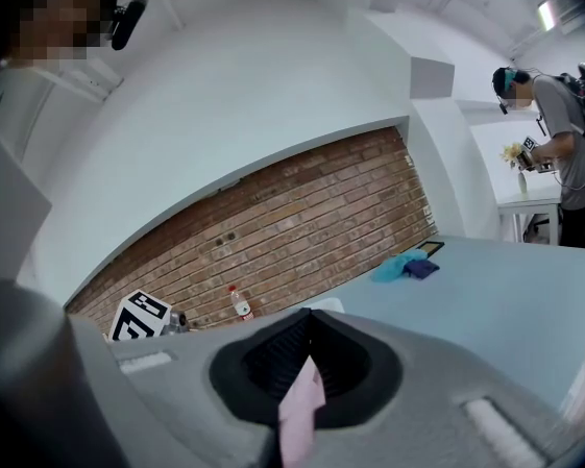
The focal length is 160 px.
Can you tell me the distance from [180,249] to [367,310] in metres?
0.92

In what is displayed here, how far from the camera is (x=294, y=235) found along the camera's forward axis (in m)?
0.75

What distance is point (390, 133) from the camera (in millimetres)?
701

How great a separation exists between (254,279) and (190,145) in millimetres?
704

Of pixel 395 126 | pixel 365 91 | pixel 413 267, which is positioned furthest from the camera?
pixel 395 126

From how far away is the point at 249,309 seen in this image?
70.8 centimetres

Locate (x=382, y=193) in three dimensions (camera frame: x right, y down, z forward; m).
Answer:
(0.460, -0.211, 0.724)

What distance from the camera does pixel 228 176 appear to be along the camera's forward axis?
63.1 centimetres

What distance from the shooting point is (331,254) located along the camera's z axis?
2.453ft

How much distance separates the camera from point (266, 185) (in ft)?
2.43

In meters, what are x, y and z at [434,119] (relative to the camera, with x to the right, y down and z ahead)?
(0.698, -0.581, 0.498)

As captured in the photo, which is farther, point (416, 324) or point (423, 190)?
point (423, 190)

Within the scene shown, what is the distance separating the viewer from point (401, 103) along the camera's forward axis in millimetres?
559

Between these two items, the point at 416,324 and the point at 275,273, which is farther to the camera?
the point at 275,273

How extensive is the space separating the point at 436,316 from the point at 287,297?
24.73 inches

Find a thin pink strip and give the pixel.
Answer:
(299, 412)

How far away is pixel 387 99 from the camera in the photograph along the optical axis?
562 mm

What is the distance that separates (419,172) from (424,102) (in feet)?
1.27
